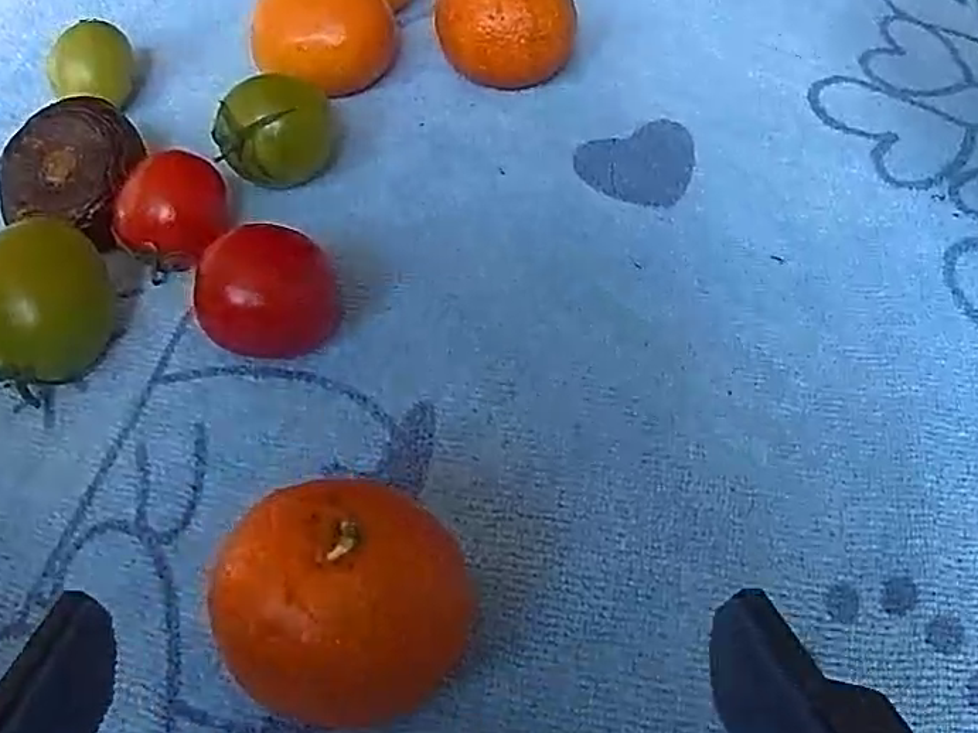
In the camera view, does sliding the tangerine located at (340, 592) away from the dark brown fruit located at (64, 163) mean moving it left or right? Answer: Right
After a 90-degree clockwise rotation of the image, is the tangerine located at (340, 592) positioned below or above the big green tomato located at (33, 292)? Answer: Below
